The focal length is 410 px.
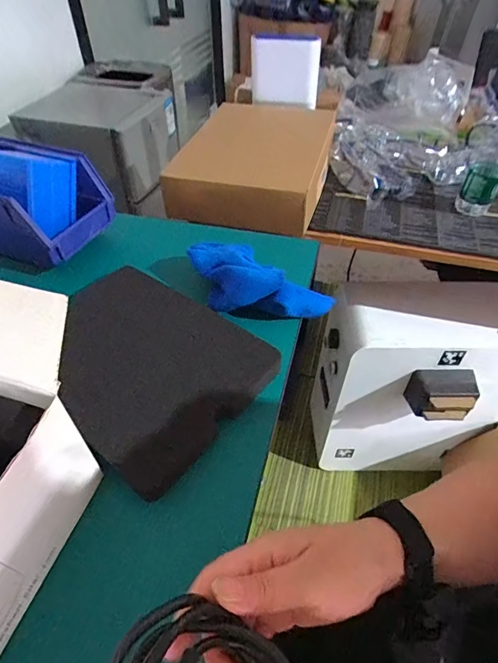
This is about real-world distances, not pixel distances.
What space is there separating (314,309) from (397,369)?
15.54 inches

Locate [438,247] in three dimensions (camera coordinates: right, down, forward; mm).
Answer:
(317, -141, 688)

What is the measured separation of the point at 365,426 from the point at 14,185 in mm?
840

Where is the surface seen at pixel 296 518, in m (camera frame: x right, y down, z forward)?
(0.123, 0.479, 1.054)

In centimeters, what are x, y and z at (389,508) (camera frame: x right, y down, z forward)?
(10.2, 12.9, 29.9)

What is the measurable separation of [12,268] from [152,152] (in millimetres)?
723

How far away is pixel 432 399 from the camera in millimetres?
803

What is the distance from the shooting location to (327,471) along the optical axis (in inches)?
44.84

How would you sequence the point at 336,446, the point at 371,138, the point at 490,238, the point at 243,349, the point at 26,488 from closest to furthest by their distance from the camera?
the point at 26,488 < the point at 243,349 < the point at 490,238 < the point at 371,138 < the point at 336,446

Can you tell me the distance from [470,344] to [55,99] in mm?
1358

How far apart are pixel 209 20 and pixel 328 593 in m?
2.54

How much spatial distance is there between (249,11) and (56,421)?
247.1 centimetres

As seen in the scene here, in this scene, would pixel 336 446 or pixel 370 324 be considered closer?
pixel 370 324

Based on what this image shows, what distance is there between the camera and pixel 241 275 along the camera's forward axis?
0.50 meters

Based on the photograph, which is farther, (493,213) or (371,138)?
(371,138)

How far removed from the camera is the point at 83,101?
1279 mm

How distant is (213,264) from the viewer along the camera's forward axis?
1.710 feet

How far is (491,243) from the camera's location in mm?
691

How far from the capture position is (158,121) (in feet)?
3.85

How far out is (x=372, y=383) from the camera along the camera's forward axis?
85.8cm

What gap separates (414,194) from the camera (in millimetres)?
765

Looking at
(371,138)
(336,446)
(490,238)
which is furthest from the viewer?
(336,446)
